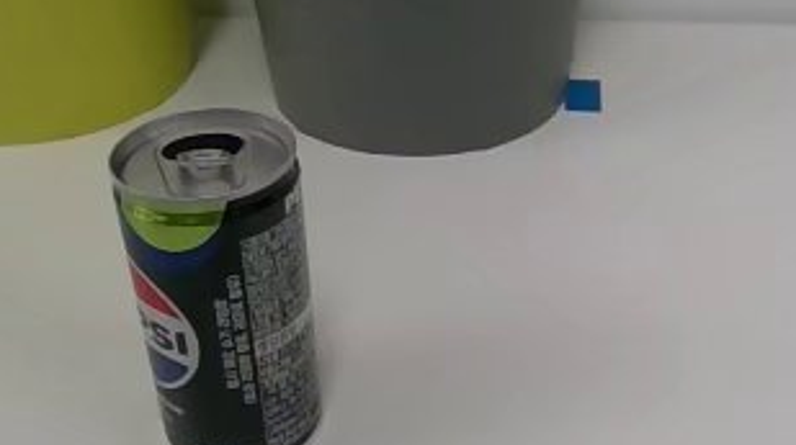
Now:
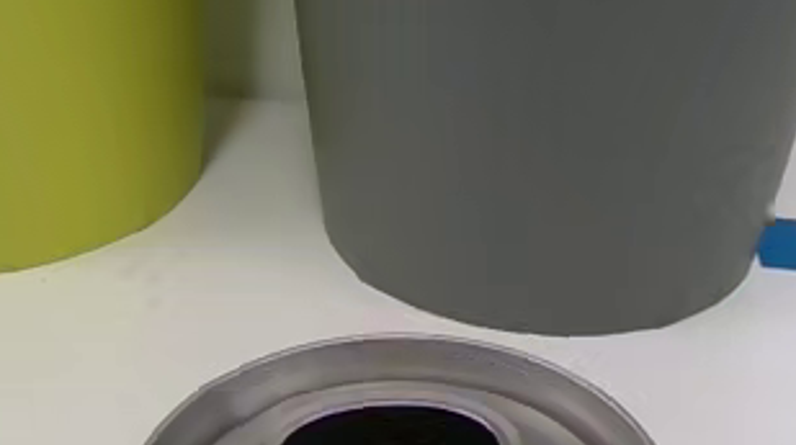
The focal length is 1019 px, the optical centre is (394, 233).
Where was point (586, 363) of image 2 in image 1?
[436, 173]
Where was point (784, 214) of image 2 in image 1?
[587, 76]
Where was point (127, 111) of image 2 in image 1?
[138, 28]
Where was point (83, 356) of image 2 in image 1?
hidden
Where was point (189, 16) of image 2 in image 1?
out of view
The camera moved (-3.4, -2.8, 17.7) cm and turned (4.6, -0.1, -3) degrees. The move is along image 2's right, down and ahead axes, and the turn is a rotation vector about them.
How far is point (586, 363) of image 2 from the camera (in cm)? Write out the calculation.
Match in image 1: (436, 173)
Lens distortion: small
Corrected for the turn = (436, 173) rotated by (-4.6, 0.1, 3) degrees = (439, 257)
Shift in x = 439 - 586 = -147 px
Pixels from centre = 439 - 394 = 45 px
Depth = (focal length * move right - pixels from centre * move ahead) / shift = (1019 * (-3.4) - 45 * 17.7) / (-147) = (-3464.6 - 796.5) / (-147) = -4261.1 / (-147) = 29.0 cm
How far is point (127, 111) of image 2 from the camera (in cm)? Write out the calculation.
Match in image 1: (138, 28)
Lens distortion: small
Corrected for the turn = (138, 28) rotated by (-4.6, 0.1, 3) degrees = (152, 99)
Shift in x = 152 - 127 = 25 px
Pixels from centre = 152 - 394 = -242 px
Depth = (focal length * move right - pixels from centre * move ahead) / shift = (1019 * (-3.4) - (-242) * 17.7) / 25 = (-3464.6 - (-4283.4)) / 25 = 818.8 / 25 = 32.8 cm
